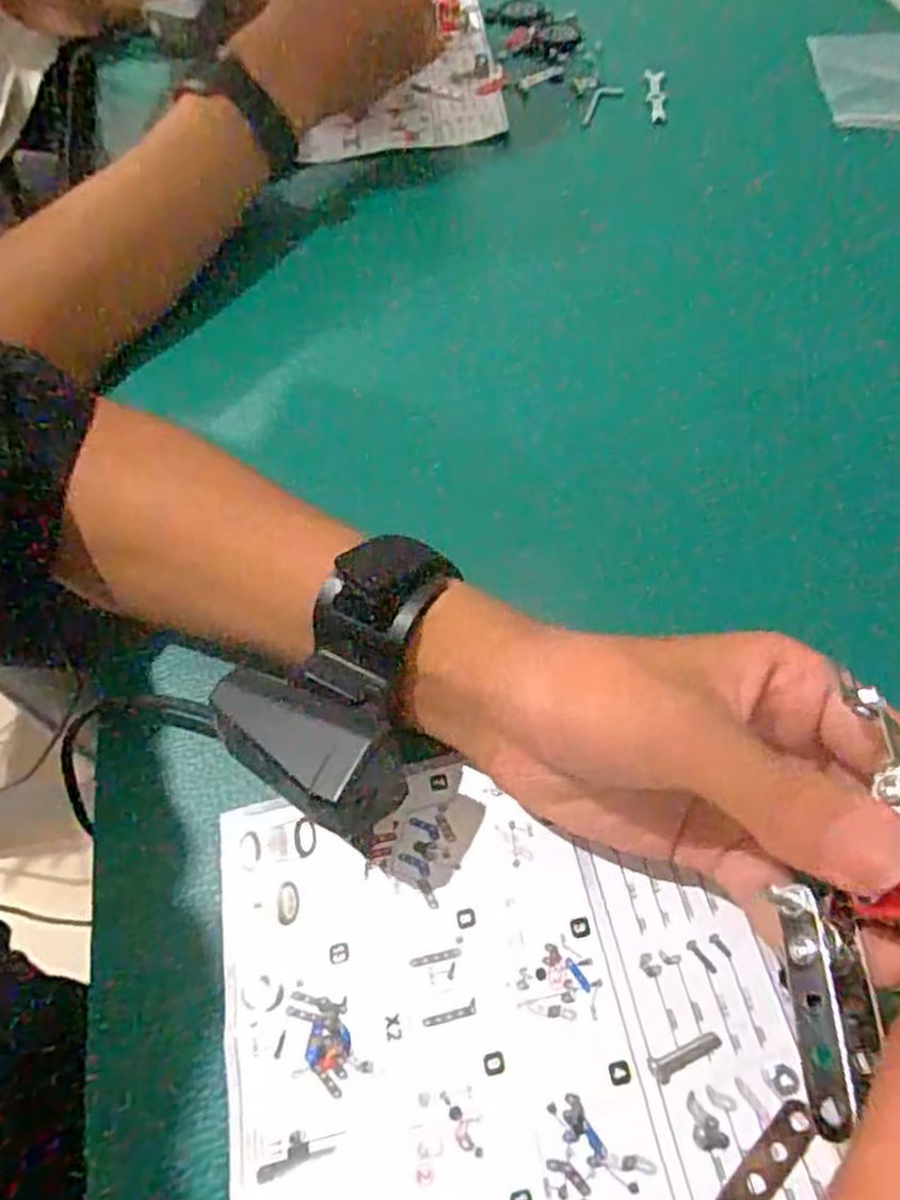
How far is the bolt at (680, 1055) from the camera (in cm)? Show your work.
Edge pixels: (651, 1074), (721, 1041)
Real span ≈ 2.2 cm
Span in the image = √((721 − 651)² + (1074 − 1041)²) = 77 px
Focal length ≈ 780 px
Distance from the camera = focal length × real span / span in the image = 780 × 2.2 / 77 = 22.3 cm
